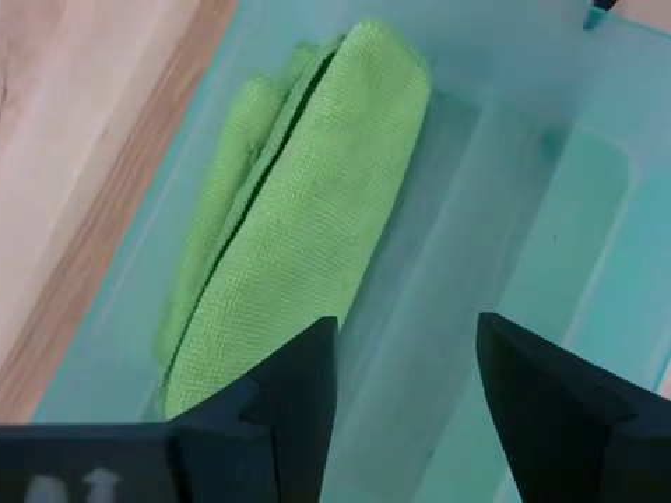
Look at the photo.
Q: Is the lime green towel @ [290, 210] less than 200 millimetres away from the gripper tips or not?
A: yes
